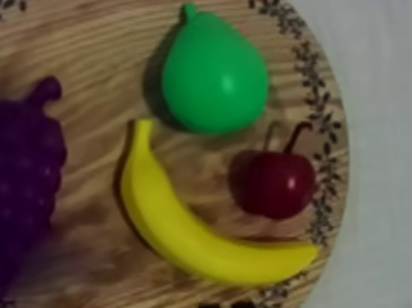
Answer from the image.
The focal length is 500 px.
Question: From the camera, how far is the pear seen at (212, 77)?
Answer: 30.0 cm

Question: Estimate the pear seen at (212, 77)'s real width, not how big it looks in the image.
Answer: 7.2 cm

